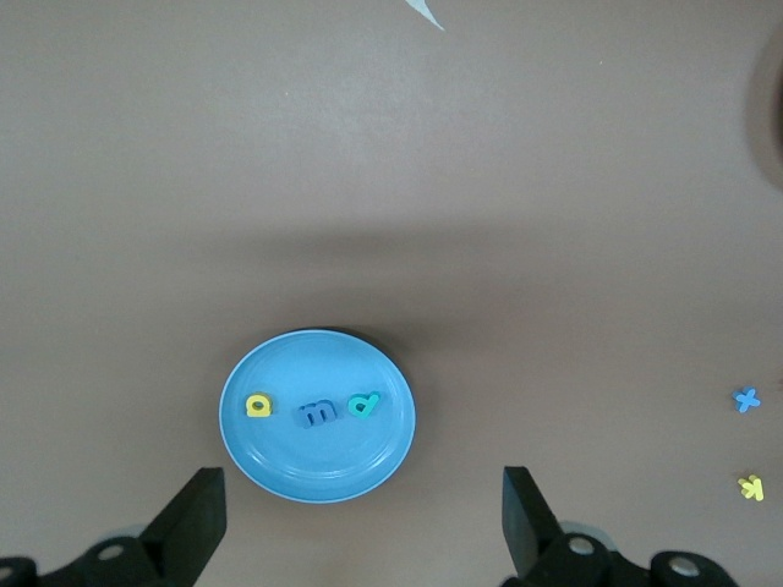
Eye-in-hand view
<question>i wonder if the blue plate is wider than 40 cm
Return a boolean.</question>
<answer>False</answer>
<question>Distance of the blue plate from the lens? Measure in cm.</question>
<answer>49.5 cm.</answer>
